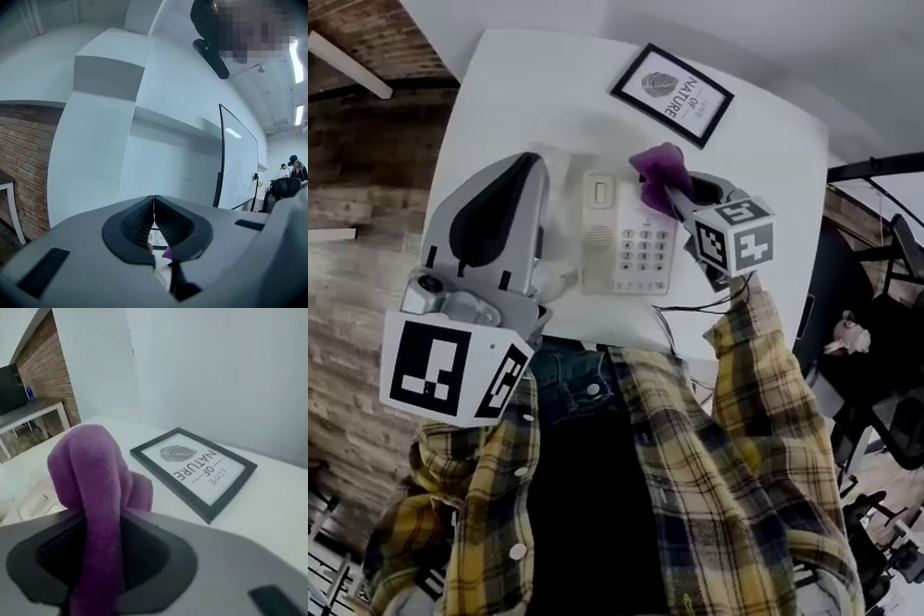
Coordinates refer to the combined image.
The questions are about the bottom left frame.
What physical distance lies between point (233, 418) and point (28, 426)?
3.689 meters

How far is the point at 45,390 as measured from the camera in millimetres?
1180

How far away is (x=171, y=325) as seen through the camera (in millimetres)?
236

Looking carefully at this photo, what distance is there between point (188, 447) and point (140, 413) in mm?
186

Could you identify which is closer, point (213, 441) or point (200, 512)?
point (200, 512)

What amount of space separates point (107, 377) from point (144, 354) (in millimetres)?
161

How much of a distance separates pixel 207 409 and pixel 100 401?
382mm

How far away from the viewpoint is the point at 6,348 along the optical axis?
904 mm

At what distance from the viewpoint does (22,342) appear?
709 mm

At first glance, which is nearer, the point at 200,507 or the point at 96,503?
the point at 96,503

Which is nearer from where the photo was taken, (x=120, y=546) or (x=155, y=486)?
(x=120, y=546)

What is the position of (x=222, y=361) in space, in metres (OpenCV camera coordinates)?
(0.146, -0.183, 0.245)

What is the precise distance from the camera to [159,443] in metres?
0.344

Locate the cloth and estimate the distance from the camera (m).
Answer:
(92, 471), 0.085 m

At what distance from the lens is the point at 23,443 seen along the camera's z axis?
1826 millimetres

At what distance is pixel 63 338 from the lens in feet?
1.245

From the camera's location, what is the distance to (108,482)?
0.294ft

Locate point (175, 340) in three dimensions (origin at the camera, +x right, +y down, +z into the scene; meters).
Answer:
(0.065, -0.252, 0.256)
